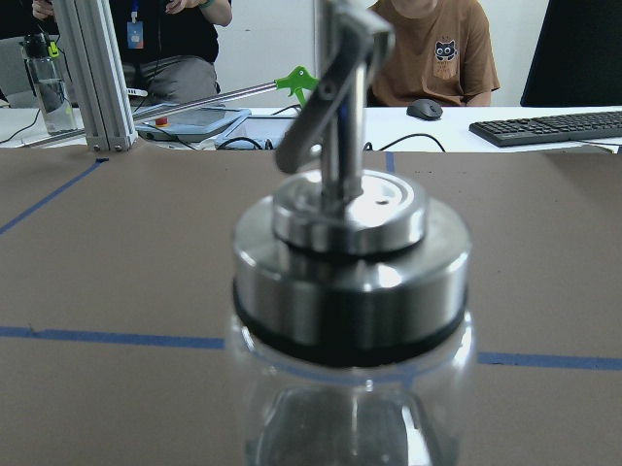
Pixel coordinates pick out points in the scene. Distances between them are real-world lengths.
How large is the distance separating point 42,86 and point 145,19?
0.535 m

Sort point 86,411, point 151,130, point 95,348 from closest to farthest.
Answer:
point 86,411, point 95,348, point 151,130

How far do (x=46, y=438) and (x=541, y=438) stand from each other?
0.868 feet

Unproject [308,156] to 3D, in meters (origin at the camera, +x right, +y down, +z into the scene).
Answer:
(-0.001, -0.016, 0.094)

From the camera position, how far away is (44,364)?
29.1 centimetres

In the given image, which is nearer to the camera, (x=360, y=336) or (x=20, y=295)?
(x=360, y=336)

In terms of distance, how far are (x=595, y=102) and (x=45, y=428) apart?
31.80 inches

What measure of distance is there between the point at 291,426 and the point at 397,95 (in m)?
1.478

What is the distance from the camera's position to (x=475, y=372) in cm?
27.7

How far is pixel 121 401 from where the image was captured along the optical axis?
26.3 cm

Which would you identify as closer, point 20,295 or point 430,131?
point 20,295

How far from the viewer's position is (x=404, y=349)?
0.276 feet

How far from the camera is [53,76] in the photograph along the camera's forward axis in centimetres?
106.9

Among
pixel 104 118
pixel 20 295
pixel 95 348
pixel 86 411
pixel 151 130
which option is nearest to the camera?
pixel 86 411

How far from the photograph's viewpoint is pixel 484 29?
4.641 ft

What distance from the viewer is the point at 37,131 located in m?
1.142

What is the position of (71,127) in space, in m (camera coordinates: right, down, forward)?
(-0.610, -0.264, 1.138)

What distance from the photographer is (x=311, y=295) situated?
0.262 ft

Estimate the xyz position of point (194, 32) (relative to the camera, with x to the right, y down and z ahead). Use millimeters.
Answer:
(-403, -686, 1545)

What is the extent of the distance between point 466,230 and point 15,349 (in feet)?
1.240

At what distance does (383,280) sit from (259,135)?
945 millimetres

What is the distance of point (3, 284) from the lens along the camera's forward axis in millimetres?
371

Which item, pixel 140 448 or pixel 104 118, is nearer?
pixel 140 448
